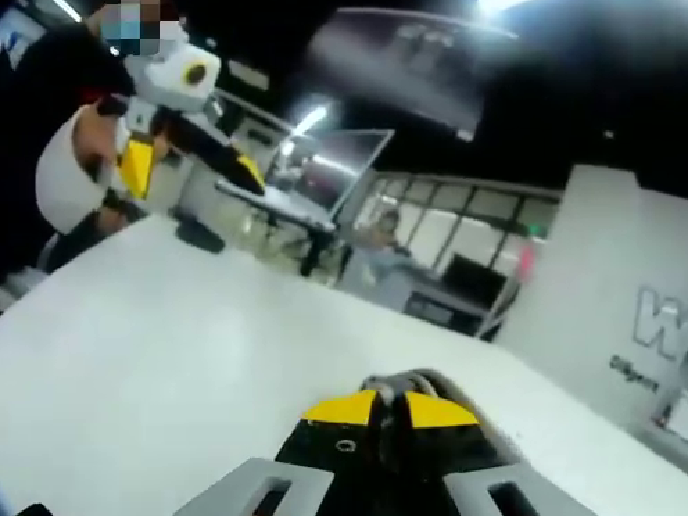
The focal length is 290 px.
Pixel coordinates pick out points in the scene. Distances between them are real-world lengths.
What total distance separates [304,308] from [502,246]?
3838mm

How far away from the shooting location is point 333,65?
0.701 meters

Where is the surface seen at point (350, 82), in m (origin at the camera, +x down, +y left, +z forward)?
(-0.457, -0.003, 0.671)

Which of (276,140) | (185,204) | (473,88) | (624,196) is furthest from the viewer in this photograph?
(276,140)

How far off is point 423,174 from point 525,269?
355.4 cm

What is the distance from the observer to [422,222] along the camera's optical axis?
5.163m

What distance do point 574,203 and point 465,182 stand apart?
2480 mm

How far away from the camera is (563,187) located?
2.892 m

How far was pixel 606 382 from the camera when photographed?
4.858ft

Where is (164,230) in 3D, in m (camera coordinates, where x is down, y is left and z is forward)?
(-0.047, 0.321, 0.451)

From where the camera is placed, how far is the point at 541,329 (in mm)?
2171

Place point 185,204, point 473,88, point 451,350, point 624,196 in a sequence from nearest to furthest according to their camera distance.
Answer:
point 473,88 < point 451,350 < point 624,196 < point 185,204

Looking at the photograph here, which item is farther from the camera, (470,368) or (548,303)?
(548,303)

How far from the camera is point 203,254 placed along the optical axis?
18.13 inches

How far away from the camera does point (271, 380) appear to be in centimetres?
25.1

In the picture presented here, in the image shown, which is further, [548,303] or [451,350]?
[548,303]

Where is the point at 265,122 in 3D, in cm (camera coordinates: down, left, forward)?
(-269.1, 164.4, 534.3)

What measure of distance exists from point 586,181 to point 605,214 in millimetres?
431

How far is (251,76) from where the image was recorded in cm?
417.7

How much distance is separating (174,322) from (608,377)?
2.714m

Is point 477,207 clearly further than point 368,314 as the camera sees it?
Yes

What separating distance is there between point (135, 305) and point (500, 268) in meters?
4.004

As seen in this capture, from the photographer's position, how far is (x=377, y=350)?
454mm
